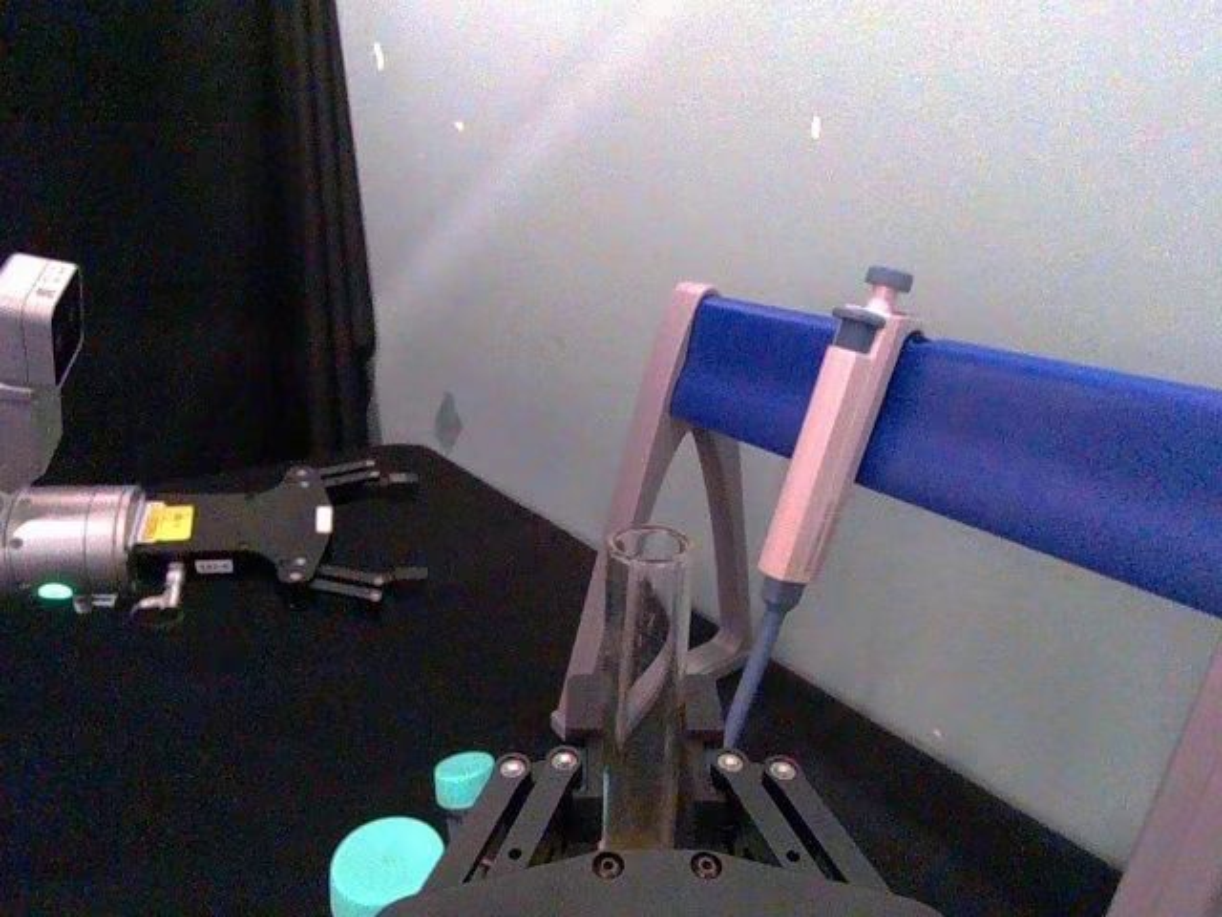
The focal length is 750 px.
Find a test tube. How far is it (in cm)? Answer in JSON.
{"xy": [638, 782], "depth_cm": 14.2}
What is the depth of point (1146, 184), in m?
0.329
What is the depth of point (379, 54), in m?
0.852
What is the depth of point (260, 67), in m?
0.877
